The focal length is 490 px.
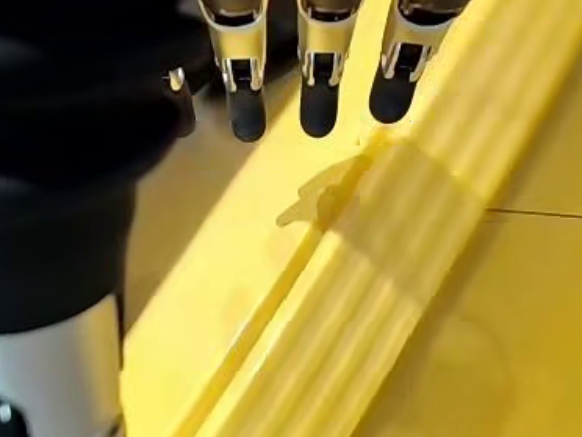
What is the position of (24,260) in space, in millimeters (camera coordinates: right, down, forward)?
(-37, 6, 67)

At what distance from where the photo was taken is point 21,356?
7.7 centimetres

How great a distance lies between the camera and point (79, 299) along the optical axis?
0.252 feet

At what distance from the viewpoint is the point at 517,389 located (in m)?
0.48

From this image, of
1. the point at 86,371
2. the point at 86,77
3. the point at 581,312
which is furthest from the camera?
the point at 581,312

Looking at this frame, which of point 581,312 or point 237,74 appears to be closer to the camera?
point 237,74

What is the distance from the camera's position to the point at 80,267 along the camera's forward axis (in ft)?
0.24

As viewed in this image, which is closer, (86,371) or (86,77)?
(86,77)

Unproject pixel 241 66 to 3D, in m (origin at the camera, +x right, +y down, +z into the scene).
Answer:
(-0.016, -0.050, 0.164)

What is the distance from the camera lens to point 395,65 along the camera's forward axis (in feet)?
0.53

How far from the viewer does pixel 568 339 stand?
1.545 feet

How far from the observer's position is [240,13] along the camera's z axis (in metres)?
0.15

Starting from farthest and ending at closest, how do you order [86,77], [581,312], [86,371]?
[581,312] > [86,371] > [86,77]

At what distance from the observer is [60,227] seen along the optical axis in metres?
0.07

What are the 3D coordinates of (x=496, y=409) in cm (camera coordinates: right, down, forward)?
(20.2, 18.8, 48.9)

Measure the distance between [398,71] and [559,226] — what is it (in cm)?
43.8

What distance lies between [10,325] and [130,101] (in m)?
0.04

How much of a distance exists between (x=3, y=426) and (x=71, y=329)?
0.073ft

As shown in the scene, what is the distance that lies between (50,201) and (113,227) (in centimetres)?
1.2

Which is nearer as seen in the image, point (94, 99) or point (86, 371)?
point (94, 99)

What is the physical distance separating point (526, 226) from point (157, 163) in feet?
1.79

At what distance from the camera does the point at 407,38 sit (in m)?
0.16
